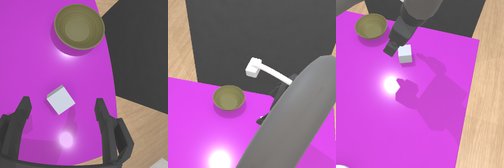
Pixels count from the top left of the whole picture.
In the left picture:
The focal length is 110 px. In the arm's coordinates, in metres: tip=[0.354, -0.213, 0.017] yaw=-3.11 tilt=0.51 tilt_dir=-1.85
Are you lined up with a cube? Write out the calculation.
Cube: pixel (60, 99)
Where the gripper would land: (59, 95)
Error right in the image ≈ 0.003 m
Error up in the image ≈ -0.009 m
Image right, in the arm's axes = (cos(yaw), sin(yaw)) = (cos(-3.11), sin(-3.11)) = (-1.000, -0.032)
Image up, in the arm's axes = (-sin(yaw), cos(yaw)) = (0.032, -1.000)
Move = error right × image right + error up × image up = 0.003 × (-1.000, -0.032) + (-0.009) × (0.032, -1.000) = (-0.003, 0.009) m
Goal = tip + move = (0.354, -0.213) + (-0.003, 0.009) = (0.351, -0.204) m
Distance to move = √((-0.003)² + 0.009²) = 0.009 m
Lined up (within 0.02 m)? 0.009 < 0.02, so yes
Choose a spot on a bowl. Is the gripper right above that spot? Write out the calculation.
Bowl: pixel (79, 26)
Where the gripper would land: (59, 95)
Error right in the image ≈ 0.049 m
Error up in the image ≈ 0.165 m
Image right, in the arm's axes = (cos(yaw), sin(yaw)) = (cos(-3.11), sin(-3.11)) = (-1.000, -0.032)
Image up, in the arm's axes = (-sin(yaw), cos(yaw)) = (0.032, -1.000)
Move = error right × image right + error up × image up = 0.049 × (-1.000, -0.032) + 0.165 × (0.032, -1.000) = (-0.044, -0.167) m
Goal = tip + move = (0.354, -0.213) + (-0.044, -0.167) = (0.310, -0.380) m
Distance to move = √((-0.044)² + (-0.167)²) = 0.173 m
Lined up (within 0.02 m)? 0.173 ≥ 0.02, so no
